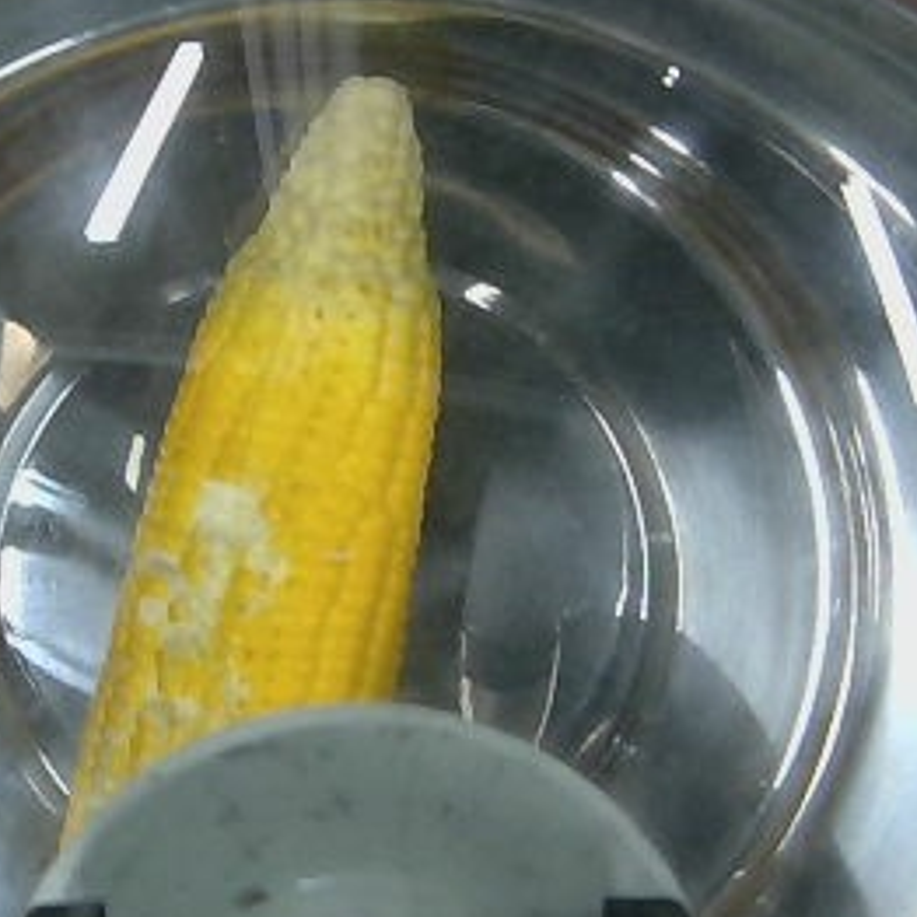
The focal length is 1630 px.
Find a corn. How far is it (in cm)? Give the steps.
Position in the image: (274, 551)
Edge pixels: (162, 442), (420, 508)
Apparent size = √((420 − 162)² + (508 − 442)²) = 266 px
Physical size ≈ 4.3 cm
Distance = focal length × physical size ÷ apparent size = 1630 × 4.3 ÷ 266 = 26.3 cm
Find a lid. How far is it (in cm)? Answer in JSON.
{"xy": [880, 516], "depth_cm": 26.4}
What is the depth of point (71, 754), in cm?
29.6
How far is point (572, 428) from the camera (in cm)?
30.7
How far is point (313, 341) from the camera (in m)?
0.255
